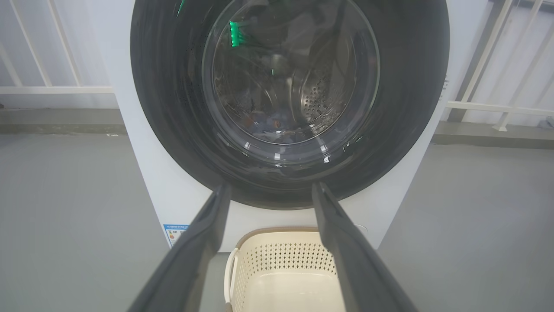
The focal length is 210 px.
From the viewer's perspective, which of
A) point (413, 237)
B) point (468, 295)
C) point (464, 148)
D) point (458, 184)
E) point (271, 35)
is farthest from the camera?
point (464, 148)

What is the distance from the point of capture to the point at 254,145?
0.425m

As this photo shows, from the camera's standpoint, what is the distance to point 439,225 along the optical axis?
0.757 meters

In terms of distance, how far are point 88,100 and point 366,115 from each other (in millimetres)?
1582

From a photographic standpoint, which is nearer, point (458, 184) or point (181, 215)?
point (181, 215)

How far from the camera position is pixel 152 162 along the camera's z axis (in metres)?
0.428

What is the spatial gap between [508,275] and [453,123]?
1235 mm

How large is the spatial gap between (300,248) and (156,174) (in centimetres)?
39.0

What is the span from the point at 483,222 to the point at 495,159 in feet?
2.450

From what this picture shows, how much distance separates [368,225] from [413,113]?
321mm

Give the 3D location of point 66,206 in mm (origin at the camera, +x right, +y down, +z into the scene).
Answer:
(-787, 148, 740)

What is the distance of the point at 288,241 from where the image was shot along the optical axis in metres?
0.541

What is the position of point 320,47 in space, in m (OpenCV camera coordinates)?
(0.068, -0.191, 0.333)

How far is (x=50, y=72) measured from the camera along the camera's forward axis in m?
1.041

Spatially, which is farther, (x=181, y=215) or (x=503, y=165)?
(x=503, y=165)

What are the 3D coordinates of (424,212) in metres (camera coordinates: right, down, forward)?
(0.570, 0.180, 0.813)

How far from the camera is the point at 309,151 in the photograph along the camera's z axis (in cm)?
43.6

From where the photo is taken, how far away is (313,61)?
0.346 metres

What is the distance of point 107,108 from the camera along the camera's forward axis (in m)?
1.257

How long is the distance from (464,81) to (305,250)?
155.6cm

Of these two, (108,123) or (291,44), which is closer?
(291,44)

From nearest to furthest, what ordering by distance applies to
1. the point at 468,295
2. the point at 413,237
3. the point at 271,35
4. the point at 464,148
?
1. the point at 271,35
2. the point at 468,295
3. the point at 413,237
4. the point at 464,148

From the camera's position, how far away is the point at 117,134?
120.9cm
